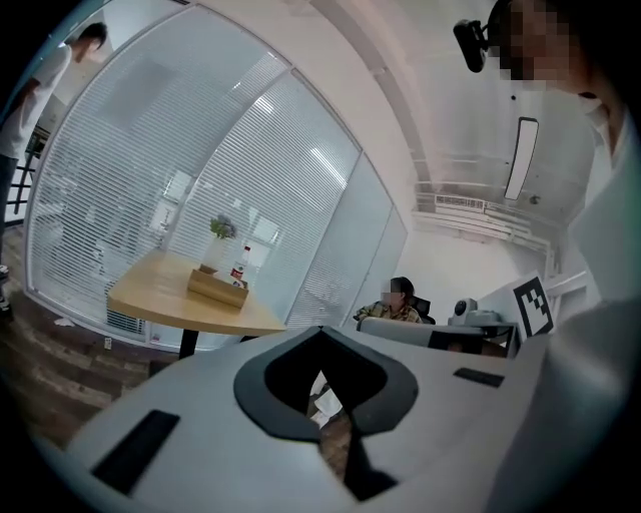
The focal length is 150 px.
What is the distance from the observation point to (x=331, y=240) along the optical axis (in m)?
1.44

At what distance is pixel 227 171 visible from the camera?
0.76 m

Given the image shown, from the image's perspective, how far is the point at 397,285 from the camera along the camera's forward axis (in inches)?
43.04

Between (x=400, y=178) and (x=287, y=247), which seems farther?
(x=400, y=178)

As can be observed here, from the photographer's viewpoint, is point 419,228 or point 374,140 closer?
point 374,140

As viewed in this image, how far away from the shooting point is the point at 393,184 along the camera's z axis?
2.00m

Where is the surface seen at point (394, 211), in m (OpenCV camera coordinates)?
(1.155, -0.677, 2.198)

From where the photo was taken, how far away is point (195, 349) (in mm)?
807

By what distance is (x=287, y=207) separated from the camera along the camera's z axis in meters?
1.09

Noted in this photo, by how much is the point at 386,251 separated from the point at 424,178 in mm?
1851

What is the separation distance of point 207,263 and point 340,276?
4.297ft

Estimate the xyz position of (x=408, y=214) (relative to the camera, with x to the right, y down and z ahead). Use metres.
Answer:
(1.688, -0.773, 2.637)

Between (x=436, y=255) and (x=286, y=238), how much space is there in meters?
2.98

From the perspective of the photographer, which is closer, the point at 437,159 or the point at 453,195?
the point at 437,159

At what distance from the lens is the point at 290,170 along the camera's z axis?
1.03 meters

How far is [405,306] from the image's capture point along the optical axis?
3.453 feet

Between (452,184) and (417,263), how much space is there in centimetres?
168.3

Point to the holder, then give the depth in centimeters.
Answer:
(216,287), 48.3 centimeters
